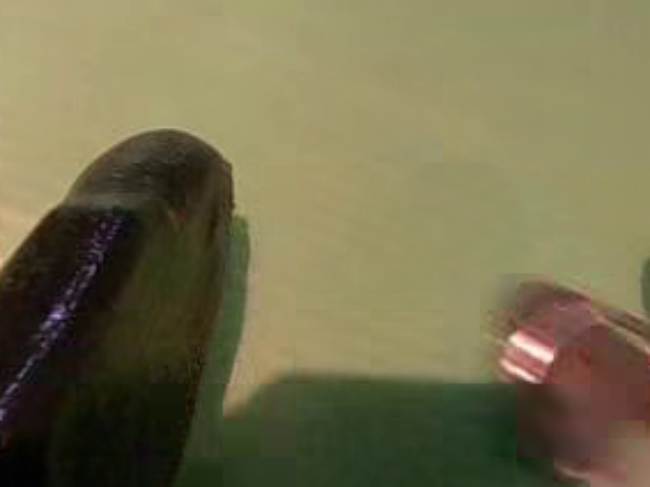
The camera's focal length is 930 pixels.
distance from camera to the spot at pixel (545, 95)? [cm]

About 14.8 centimeters from the camera.

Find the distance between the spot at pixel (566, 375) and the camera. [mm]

About 124 millimeters.

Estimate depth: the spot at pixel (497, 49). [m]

I'd say 0.151 meters.

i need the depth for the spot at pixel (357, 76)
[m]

It's 0.142 meters away.

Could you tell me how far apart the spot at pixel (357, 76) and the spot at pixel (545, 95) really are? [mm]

My estimate is 32 millimeters.

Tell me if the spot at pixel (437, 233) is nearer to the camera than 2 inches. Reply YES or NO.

NO

